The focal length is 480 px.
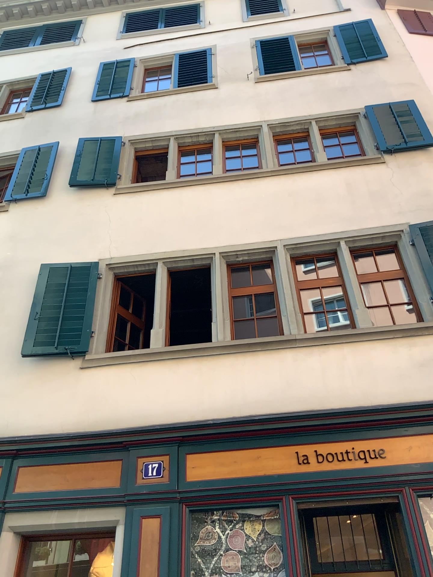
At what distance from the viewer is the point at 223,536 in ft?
14.4

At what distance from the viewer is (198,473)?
4.54 metres

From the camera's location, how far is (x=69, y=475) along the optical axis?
4742mm

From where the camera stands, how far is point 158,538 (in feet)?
14.1

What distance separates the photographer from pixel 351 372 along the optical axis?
16.1 ft

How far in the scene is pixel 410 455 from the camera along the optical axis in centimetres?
435

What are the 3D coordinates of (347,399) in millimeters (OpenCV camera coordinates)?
(1270, 1094, 4719)

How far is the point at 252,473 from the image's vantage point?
4461 mm

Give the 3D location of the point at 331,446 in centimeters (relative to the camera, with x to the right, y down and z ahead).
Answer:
(106, 148, 449)

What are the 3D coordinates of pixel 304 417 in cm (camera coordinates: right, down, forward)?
(84, 125, 465)

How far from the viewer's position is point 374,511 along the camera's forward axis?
4203mm

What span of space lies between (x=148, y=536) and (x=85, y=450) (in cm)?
104

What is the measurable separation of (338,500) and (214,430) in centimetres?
128

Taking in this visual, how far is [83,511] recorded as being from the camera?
4.52 m
